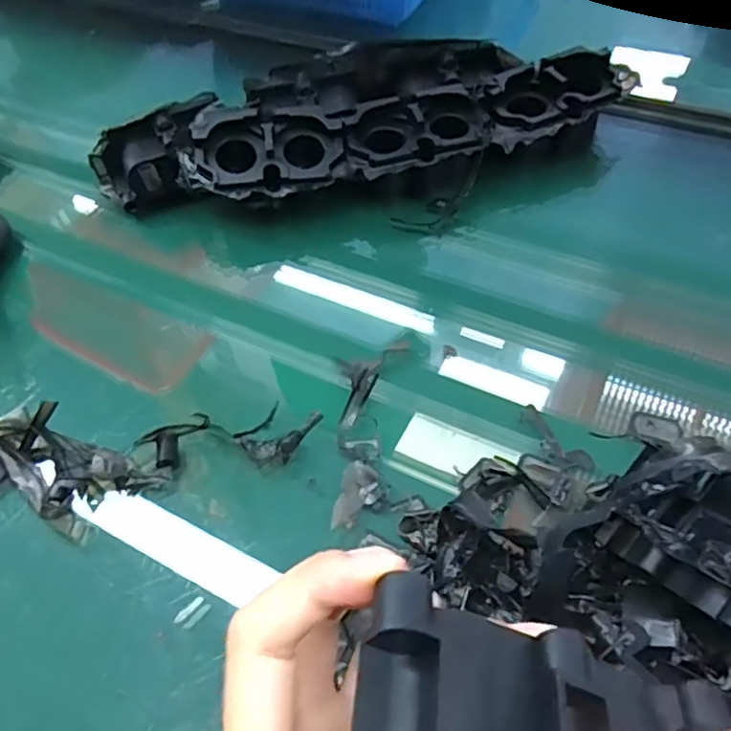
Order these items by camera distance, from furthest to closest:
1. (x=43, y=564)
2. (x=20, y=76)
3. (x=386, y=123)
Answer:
(x=20, y=76) → (x=386, y=123) → (x=43, y=564)

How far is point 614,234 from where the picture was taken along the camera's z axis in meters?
0.76

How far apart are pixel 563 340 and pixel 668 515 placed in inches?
24.04

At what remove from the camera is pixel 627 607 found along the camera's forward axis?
24.7 centimetres

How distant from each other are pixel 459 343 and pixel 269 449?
3.220 ft

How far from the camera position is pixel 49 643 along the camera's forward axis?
0.29 meters

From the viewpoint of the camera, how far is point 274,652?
14.8cm

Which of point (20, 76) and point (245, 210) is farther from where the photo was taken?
point (20, 76)

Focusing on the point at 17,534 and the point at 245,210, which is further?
the point at 245,210

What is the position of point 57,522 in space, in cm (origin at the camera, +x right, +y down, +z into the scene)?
(-15.9, 8.1, 32.4)

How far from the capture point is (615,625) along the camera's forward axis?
24.2 cm

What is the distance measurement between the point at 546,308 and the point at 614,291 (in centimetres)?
8.5

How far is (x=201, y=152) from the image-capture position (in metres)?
0.42

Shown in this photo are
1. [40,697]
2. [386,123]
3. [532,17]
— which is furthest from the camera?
[532,17]

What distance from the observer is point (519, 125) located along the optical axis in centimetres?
43.0

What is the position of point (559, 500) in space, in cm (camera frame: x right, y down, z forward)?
(9.6, 6.7, 31.1)

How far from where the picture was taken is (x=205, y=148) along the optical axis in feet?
1.37

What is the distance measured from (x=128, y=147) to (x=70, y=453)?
23.0 centimetres

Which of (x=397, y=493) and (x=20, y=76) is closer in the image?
(x=397, y=493)

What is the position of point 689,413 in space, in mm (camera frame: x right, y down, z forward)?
(349, 52, 675)

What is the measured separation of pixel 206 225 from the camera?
491 mm

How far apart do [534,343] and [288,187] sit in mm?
525

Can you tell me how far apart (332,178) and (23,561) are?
291mm
